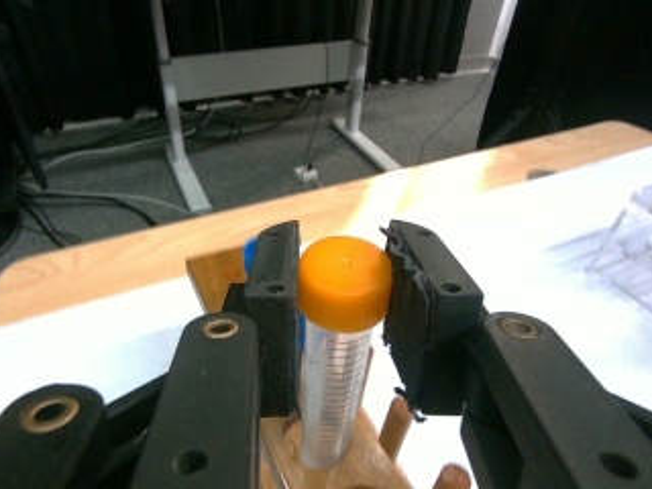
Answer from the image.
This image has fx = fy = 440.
| nearer the camera, the point at (561, 322) or the orange-capped tube located at (341, 345) | the orange-capped tube located at (341, 345) |
| nearer the camera, the point at (516, 335) or the point at (347, 47) | the point at (516, 335) |
| nearer the camera, the point at (398, 68) or the point at (459, 406) | the point at (459, 406) |
| distance the orange-capped tube located at (341, 345) to the point at (133, 151) | 187.8 centimeters |
